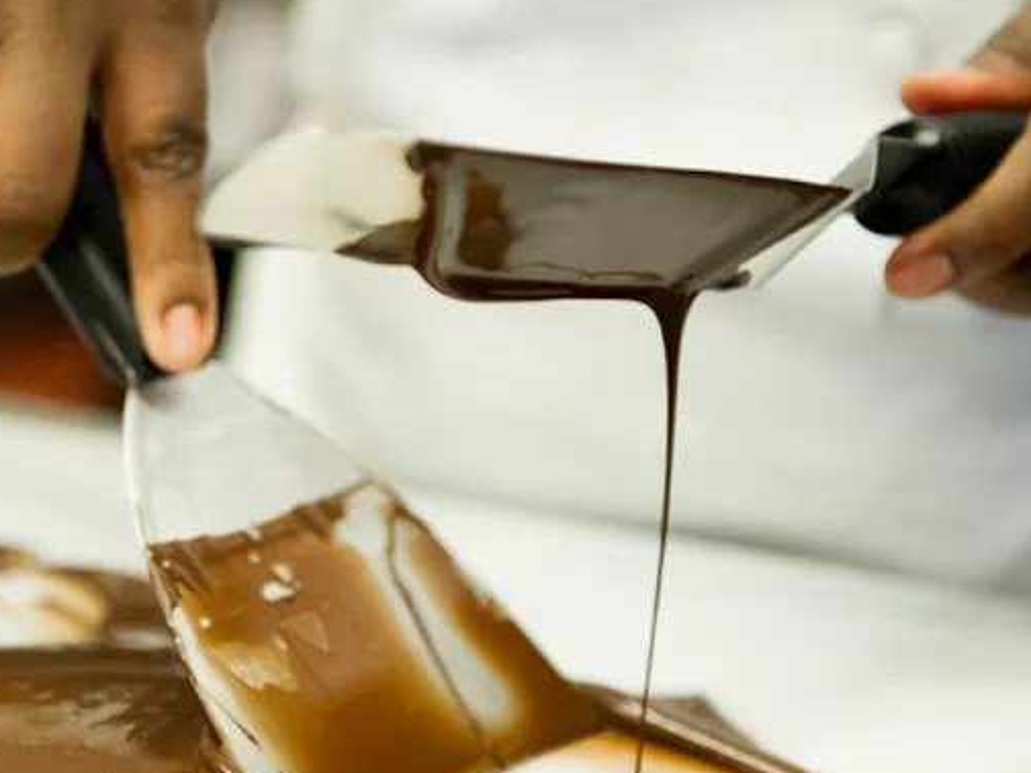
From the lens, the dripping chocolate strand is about 60 cm away.
